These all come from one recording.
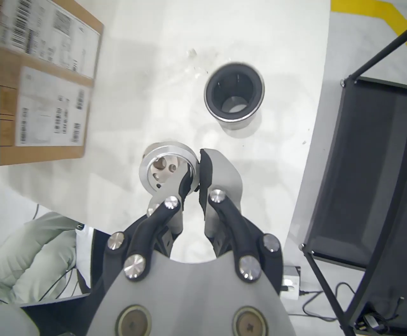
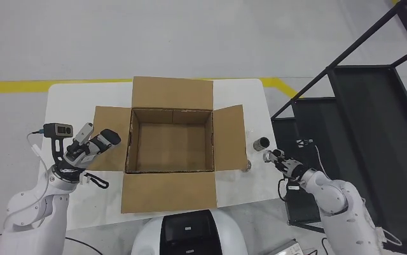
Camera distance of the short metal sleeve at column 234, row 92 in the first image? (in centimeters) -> It's 16.7 centimeters away.
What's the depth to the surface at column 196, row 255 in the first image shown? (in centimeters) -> About 23.3 centimeters from the camera.
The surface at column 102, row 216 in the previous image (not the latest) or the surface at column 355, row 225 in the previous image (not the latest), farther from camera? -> The surface at column 355, row 225 in the previous image (not the latest) is the farther one.
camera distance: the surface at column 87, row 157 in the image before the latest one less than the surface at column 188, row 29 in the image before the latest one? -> no
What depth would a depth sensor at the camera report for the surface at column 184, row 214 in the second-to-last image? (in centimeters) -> Its depth is about 23.1 centimeters.
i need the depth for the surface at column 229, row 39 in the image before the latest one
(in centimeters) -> Looks like 18.5 centimeters.
